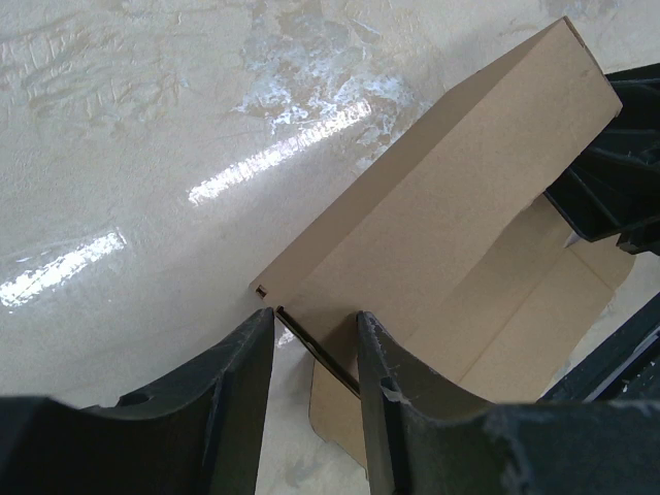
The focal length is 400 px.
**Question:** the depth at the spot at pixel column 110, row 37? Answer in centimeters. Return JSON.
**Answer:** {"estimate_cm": 20.3}

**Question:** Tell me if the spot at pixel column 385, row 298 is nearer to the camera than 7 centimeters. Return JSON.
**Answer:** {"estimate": false}

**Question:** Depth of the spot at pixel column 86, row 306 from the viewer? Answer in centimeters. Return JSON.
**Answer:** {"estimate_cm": 20.2}

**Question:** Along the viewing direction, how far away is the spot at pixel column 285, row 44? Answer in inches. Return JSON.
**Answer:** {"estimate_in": 9.0}

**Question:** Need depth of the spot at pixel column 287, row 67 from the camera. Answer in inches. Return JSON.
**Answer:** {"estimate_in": 9.1}

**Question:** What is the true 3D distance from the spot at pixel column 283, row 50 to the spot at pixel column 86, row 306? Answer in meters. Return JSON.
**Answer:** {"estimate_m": 0.175}

